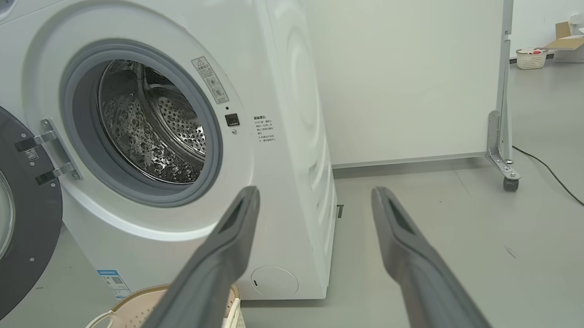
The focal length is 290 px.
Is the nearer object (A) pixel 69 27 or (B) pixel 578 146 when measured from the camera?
(A) pixel 69 27

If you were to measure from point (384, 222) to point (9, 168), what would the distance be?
2.235ft

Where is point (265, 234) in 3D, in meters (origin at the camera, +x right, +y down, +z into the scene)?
(-0.055, 0.144, 0.579)

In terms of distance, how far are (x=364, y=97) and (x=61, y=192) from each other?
904 mm

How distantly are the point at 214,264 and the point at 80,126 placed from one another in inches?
26.25

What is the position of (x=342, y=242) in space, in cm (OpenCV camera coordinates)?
(15.2, 23.8, 84.9)

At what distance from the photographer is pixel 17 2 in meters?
0.47

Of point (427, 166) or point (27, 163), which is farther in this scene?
point (427, 166)

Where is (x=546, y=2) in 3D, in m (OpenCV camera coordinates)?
(2.467, -1.583, 2.711)

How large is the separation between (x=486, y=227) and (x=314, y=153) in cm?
53.9

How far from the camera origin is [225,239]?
82 mm

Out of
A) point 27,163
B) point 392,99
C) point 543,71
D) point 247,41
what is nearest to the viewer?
point 247,41

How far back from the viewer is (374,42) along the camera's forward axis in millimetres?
964

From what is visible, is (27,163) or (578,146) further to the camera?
(578,146)

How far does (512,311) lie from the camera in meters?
0.53

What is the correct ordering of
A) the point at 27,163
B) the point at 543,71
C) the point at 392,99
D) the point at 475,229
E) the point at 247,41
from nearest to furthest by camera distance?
the point at 247,41, the point at 27,163, the point at 475,229, the point at 392,99, the point at 543,71

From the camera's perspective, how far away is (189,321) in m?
0.06

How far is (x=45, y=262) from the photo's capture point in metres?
0.55

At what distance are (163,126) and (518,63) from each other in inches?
122.93

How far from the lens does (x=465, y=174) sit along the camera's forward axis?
1054 mm

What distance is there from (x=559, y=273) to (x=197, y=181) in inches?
32.07

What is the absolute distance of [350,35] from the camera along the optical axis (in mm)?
969

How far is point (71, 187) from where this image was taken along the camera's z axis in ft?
2.08
